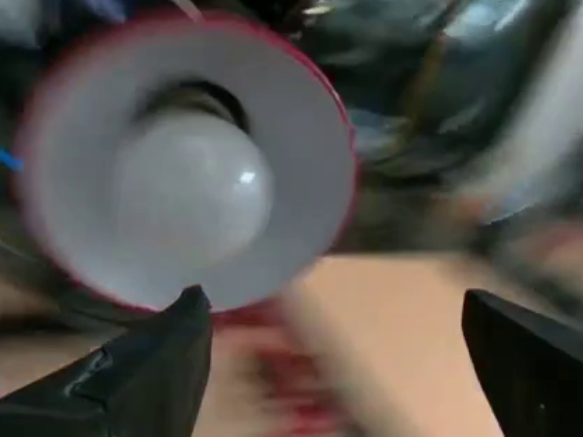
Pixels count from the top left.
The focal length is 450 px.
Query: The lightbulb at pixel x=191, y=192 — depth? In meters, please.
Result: 0.201m
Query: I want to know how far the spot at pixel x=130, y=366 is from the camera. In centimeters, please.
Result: 6.8cm
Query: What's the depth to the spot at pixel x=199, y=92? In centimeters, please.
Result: 20.9cm
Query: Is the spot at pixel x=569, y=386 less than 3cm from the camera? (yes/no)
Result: no
